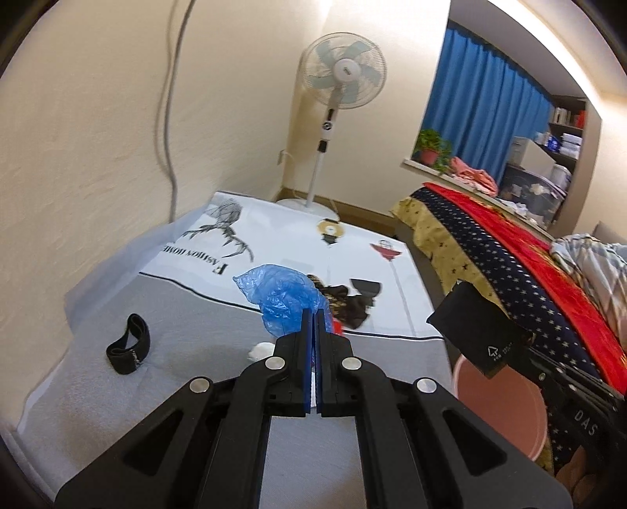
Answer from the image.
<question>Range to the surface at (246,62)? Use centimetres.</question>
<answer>41.4 centimetres</answer>
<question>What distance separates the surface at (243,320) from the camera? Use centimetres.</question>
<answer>28.4 centimetres</answer>
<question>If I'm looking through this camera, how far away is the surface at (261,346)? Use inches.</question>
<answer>10.0 inches</answer>
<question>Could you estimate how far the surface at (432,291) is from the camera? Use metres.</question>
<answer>0.758 metres</answer>
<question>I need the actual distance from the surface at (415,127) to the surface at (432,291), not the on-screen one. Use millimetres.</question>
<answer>1138 millimetres</answer>
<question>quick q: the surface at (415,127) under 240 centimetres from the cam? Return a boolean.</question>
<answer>true</answer>
